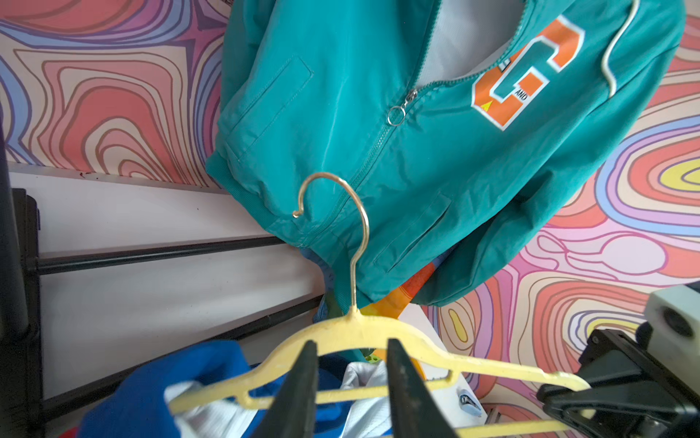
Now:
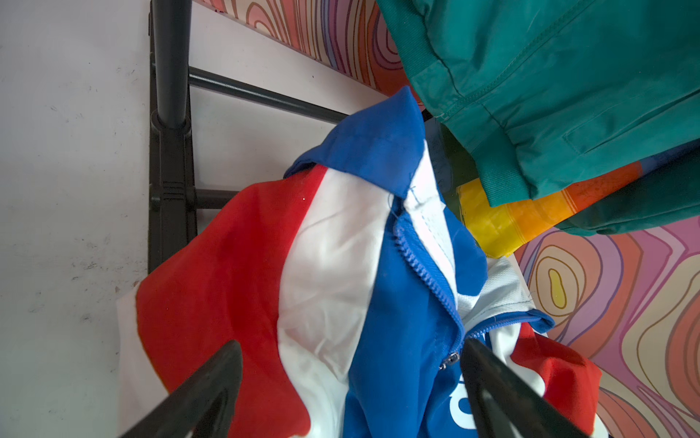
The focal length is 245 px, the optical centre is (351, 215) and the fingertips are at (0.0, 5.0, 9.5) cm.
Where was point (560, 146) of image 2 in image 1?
[373, 269]
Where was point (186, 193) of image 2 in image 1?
[29, 413]
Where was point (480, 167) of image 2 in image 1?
[336, 282]
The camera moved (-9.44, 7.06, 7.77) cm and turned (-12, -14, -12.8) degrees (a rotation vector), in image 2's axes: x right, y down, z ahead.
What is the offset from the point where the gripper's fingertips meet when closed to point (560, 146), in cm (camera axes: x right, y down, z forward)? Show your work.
Same point in image 1: (373, 269)
Lens distortion: small
With the camera's turn undone = (373, 269) rotated by (12, 14, 12.8) degrees = (427, 229)
Parallax in x = 427 − 560 = -133 px
Pixels from centre = 427 − 351 = 76 px
Depth = (focal length × move right − pixels from centre × move ahead) / parallax = (245 × (-9.44) − 76 × 7.77) / (-133) = (-2312.8 − 590.52) / (-133) = -2903.32 / (-133) = 21.8 cm
Right of the camera ≈ 18.7 cm
Down from the camera ≈ -5.8 cm
Offset = (right, down, depth) − fingertips = (18.7, -5.8, 21.8) − (0.0, 5.0, 9.5) = (18.7, -10.8, 12.3) cm
Would the fingertips close on that exact spot? no
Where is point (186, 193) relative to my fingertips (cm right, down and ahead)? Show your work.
Same point in image 1: (29, 413)
Lens distortion: small, but non-square pixels can throw off triangulation
Depth ≈ 23.8 cm
Right of the camera = (x − centre x) × depth / focal length = (186 − 351) × 23.8 / 245 = -16.0 cm
Down from the camera = (y − centre y) × depth / focal length = (193 − 215) × 23.8 / 245 = -2.1 cm
Offset = (right, down, depth) − fingertips = (-16.0, -2.1, 23.8) − (0.0, 5.0, 9.5) = (-16.0, -7.1, 14.3) cm
Would the fingertips close on that exact spot? no
